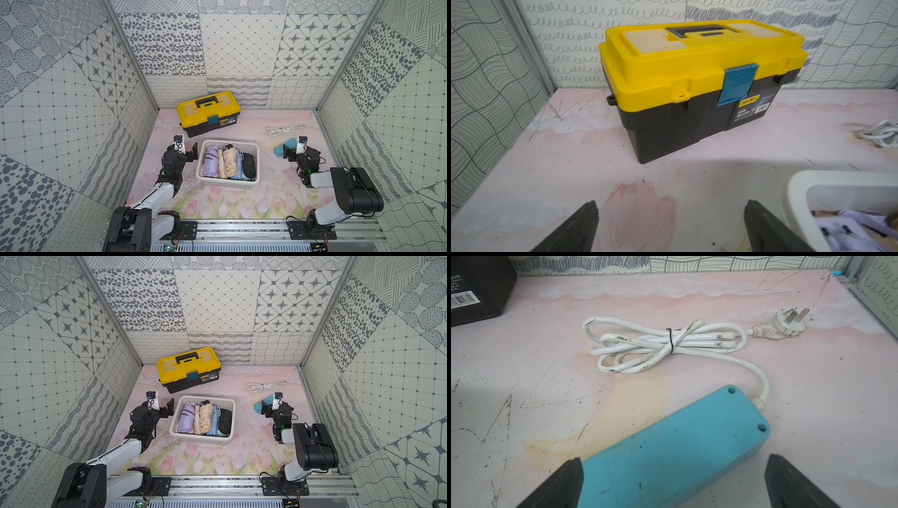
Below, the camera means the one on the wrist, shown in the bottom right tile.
lateral move to align with the power strip seen at (698,426):
0.020m right
the power strip seen at (698,426) along-axis offset from the gripper tips:
0.055m
